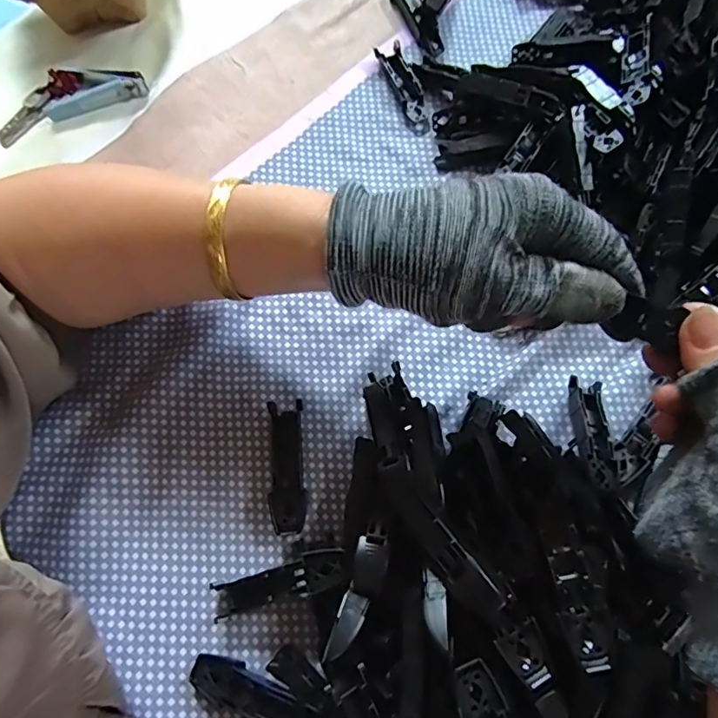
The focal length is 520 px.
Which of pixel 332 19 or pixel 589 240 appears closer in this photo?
pixel 589 240

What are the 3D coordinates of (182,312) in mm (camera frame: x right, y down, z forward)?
(-103, -27, 311)

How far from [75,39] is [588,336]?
16.35 inches

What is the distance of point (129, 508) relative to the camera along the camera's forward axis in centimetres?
27.3

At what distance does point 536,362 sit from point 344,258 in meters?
0.151

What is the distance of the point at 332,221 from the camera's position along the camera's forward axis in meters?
0.194

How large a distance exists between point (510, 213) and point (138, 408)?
214 mm

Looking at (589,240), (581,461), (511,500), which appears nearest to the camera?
(589,240)

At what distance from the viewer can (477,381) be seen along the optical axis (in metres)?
0.290

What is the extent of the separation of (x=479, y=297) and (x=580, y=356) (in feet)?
0.449

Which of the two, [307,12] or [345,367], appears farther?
[307,12]

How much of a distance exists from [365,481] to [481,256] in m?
0.126

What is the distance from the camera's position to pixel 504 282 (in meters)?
0.184

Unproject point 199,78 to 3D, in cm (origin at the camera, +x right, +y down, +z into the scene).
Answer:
(-10.6, -18.8, 36.1)

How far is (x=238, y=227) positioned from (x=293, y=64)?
21.4cm

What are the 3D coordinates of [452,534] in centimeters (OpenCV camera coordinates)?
(4.0, 7.5, 21.5)

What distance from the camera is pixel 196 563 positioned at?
263 millimetres

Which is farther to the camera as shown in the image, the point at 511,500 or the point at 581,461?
the point at 581,461

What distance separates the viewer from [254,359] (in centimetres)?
30.0

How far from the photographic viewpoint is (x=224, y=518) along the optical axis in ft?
0.888

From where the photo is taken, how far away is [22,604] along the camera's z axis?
190 millimetres

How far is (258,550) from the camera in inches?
10.41

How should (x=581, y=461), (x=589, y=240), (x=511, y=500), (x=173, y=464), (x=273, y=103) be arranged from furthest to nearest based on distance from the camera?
(x=273, y=103) > (x=173, y=464) > (x=581, y=461) > (x=511, y=500) > (x=589, y=240)
